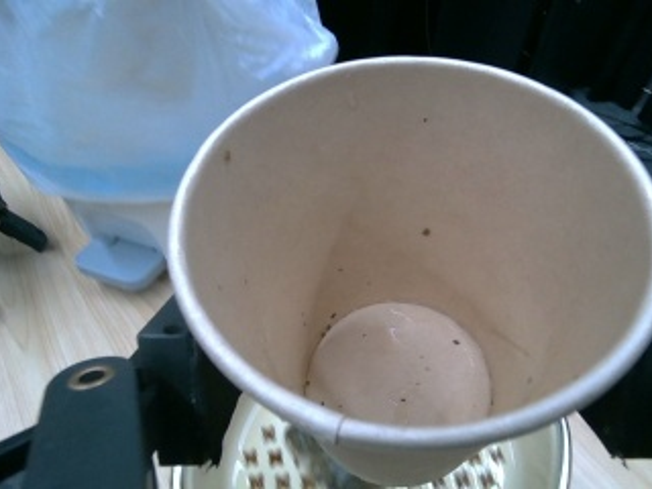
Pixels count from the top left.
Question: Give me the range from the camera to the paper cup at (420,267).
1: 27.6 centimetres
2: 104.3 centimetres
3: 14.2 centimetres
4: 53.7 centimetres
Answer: 3

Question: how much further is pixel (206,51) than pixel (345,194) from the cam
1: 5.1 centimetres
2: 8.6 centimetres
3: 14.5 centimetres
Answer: 3

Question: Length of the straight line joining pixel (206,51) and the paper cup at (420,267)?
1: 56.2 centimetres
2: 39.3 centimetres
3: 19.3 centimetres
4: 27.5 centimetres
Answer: 3

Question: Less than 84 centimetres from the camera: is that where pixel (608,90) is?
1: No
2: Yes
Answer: 1

